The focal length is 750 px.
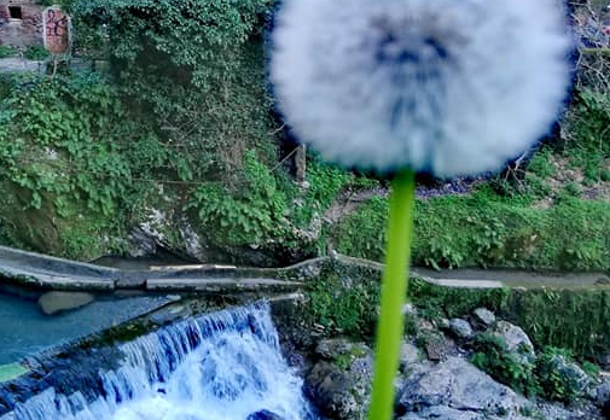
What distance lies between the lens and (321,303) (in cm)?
1330

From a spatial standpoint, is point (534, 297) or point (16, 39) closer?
point (534, 297)

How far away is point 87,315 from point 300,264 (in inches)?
152

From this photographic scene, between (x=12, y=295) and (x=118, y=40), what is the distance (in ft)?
16.4

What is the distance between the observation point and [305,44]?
1403 mm

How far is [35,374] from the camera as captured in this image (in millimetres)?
10715

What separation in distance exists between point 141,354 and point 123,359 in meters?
0.32

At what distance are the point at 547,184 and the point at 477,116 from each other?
15032mm

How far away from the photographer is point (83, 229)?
13.8 meters

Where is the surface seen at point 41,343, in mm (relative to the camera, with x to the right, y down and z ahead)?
(-4202, 2135, 11680)

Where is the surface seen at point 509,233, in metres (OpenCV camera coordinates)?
(3.69, 0.40, 14.28)

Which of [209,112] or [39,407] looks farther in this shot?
[209,112]

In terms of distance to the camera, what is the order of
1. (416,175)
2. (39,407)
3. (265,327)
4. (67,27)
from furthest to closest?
1. (67,27)
2. (265,327)
3. (39,407)
4. (416,175)

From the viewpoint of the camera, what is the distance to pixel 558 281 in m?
14.0

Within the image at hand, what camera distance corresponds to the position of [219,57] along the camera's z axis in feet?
44.0

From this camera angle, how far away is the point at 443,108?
1248 millimetres

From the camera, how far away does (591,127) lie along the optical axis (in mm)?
16938

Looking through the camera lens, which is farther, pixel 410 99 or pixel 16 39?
pixel 16 39

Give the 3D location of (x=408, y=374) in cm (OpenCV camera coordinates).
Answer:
(161, 259, 1234)

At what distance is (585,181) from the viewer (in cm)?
1603

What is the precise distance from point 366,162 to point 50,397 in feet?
33.6

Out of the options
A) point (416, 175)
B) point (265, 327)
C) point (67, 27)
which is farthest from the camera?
point (67, 27)

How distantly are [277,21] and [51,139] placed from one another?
12874mm
